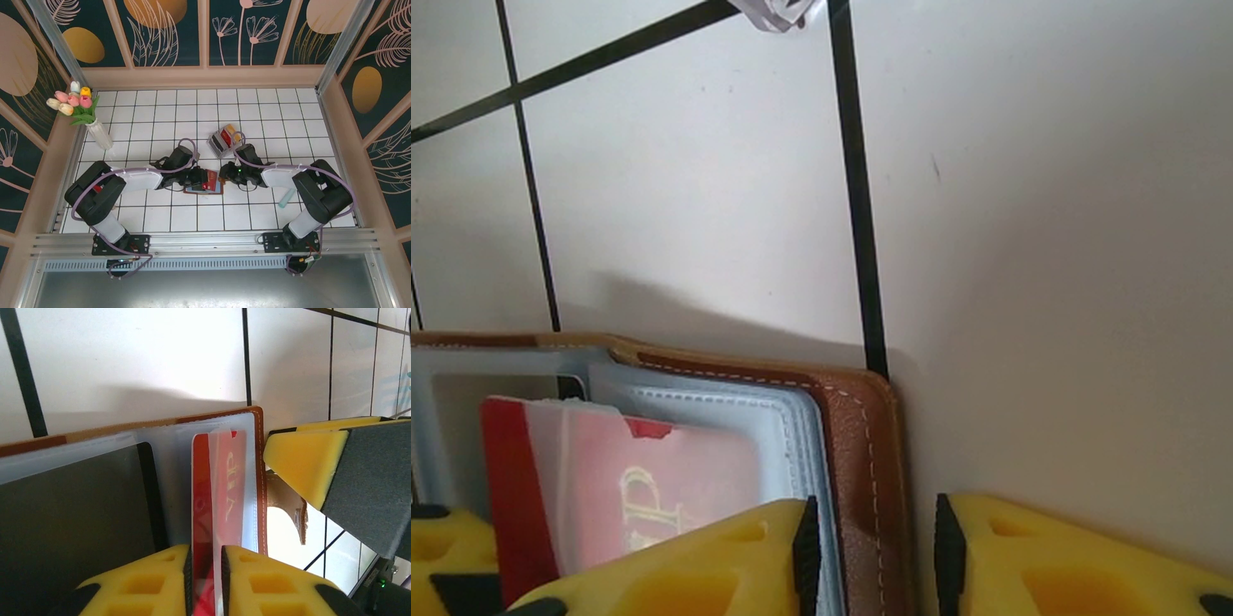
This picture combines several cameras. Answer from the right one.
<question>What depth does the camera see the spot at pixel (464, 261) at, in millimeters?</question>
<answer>196 millimeters</answer>
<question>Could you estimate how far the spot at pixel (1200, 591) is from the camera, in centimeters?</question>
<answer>6 centimeters</answer>
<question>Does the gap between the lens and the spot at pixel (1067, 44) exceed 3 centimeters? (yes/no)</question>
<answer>yes</answer>
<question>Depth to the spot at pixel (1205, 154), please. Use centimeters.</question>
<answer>6 centimeters</answer>
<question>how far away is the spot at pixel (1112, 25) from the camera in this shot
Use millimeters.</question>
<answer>66 millimeters</answer>
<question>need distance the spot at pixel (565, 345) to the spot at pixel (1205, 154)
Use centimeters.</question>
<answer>12 centimeters</answer>
